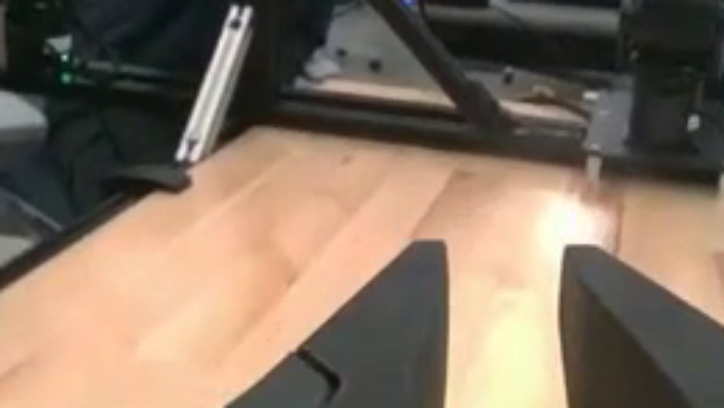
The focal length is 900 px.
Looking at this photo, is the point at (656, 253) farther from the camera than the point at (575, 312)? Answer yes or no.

Yes

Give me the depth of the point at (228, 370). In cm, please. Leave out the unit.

45.3

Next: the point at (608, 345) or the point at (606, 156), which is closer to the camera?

point at (608, 345)

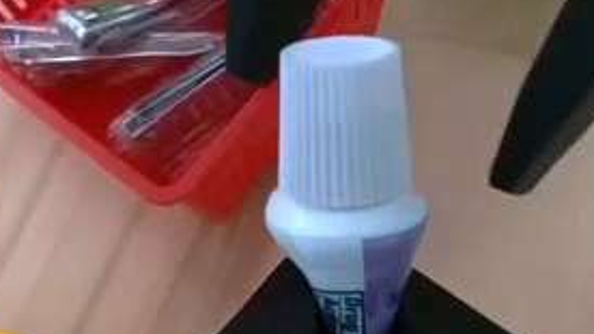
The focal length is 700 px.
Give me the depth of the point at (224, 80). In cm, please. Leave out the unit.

24.4

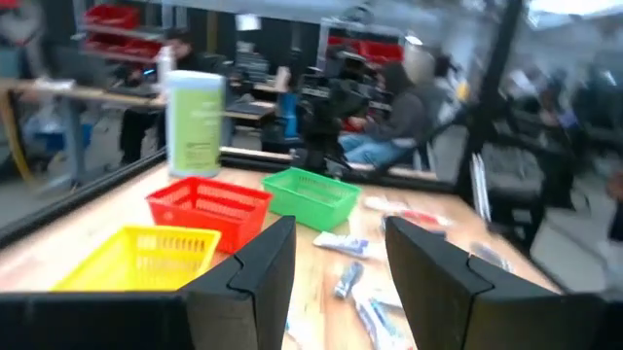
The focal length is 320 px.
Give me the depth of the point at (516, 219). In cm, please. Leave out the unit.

77.5

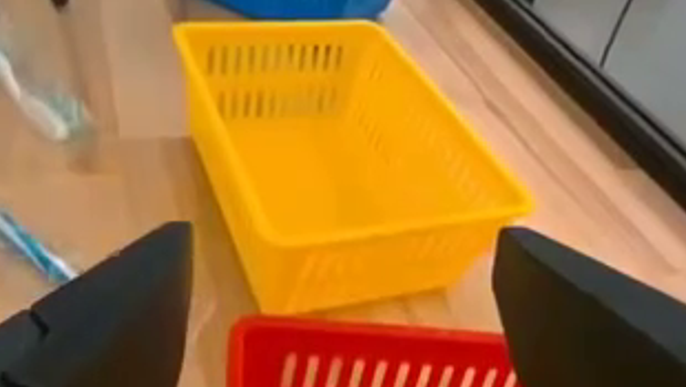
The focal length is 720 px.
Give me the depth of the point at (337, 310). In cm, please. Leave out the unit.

29.7

